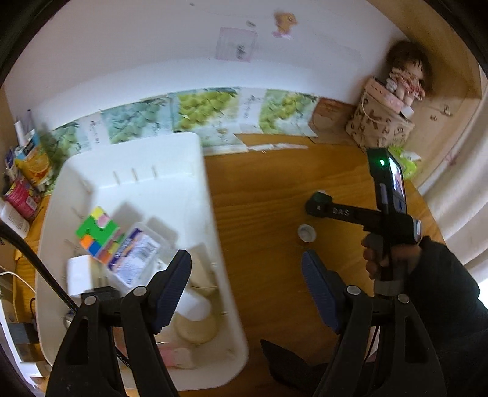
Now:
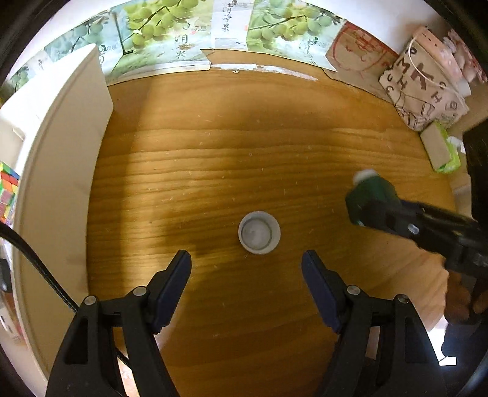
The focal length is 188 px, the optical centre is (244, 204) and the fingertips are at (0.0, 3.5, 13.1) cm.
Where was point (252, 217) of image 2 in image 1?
[302, 228]
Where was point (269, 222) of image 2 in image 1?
[309, 230]
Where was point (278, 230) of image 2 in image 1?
[314, 233]
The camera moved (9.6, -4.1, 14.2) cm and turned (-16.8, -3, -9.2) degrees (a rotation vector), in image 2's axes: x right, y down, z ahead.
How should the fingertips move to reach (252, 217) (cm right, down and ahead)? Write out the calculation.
Same point in image 1: (302, 228)
Lens distortion: small
Without the rotation = (302, 228) rotated by (16.8, 3, 9.2) degrees = (313, 183)
Disparity in x = 313 − 252 = 61 px
Pixels from centre = 313 − 244 = 69 px
Depth = (focal length × move right − pixels from centre × move ahead) / disparity = (188 × 9.6 − 69 × 14.2) / 61 = (1804.8 − 979.8) / 61 = 825 / 61 = 13.5 cm
Right of the camera = (x − centre x) × depth / focal length = (252 − 244) × 13.5 / 188 = 0.6 cm
Down from the camera = (y − centre y) × depth / focal length = (217 − 204) × 13.5 / 188 = 0.9 cm
Offset = (right, down, depth) − fingertips = (0.6, 0.9, 13.5) − (0.0, 3.5, 13.1) = (0.6, -2.6, 0.4) cm
If I closed now, would that point be between the fingertips? no
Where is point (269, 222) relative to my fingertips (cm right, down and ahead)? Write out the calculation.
Same point in image 1: (309, 230)
Lens distortion: too large to triangulate
Estimated depth ≈ 14.2 cm
Right of the camera = (x − centre x) × depth / focal length = (269 − 244) × 14.2 / 188 = 1.9 cm
Down from the camera = (y − centre y) × depth / focal length = (222 − 204) × 14.2 / 188 = 1.4 cm
Offset = (right, down, depth) − fingertips = (1.9, 1.4, 14.2) − (0.0, 3.5, 13.1) = (1.9, -2.1, 1.1) cm
If I closed now, would that point be between the fingertips? no
